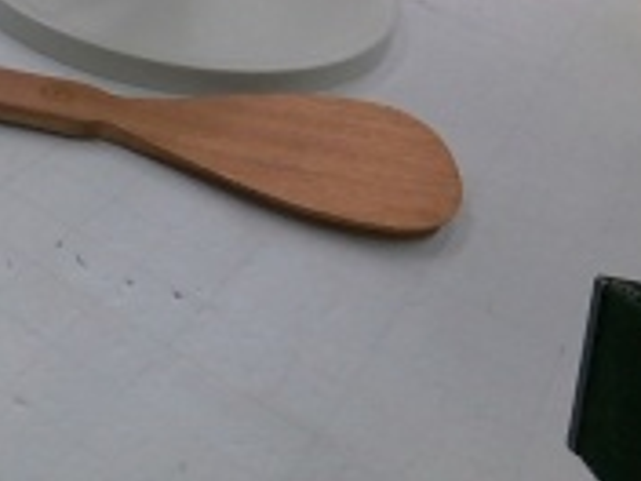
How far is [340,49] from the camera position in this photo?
0.34m

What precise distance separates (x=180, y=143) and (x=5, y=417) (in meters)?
0.12

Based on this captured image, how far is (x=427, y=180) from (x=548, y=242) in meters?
0.05

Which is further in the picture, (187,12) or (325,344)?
(187,12)

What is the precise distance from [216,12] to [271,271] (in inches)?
5.68

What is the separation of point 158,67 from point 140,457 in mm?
164

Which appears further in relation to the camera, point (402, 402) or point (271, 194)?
point (271, 194)

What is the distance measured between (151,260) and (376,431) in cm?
8.3

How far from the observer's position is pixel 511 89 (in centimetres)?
37.9

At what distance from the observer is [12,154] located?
0.25m

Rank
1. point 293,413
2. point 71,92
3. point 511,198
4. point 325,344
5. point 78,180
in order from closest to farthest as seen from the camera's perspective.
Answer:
point 293,413
point 325,344
point 78,180
point 71,92
point 511,198

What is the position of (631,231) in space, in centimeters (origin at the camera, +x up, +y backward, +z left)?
(0.3, -31.9, -11.4)

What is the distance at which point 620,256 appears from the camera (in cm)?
30.5

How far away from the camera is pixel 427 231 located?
27.5 centimetres

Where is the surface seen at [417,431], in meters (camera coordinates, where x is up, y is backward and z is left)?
(-0.052, -0.218, -0.025)

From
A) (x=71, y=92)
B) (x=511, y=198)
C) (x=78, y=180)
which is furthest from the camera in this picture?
(x=511, y=198)

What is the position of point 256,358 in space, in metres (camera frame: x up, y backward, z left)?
(-0.033, -0.220, 0.018)

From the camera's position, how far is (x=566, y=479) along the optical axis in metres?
0.22

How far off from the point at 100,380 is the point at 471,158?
0.18 metres

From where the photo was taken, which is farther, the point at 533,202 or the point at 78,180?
the point at 533,202

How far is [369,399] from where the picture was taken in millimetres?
221

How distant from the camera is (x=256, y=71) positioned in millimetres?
312

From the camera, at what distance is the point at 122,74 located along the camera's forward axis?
29.9 centimetres
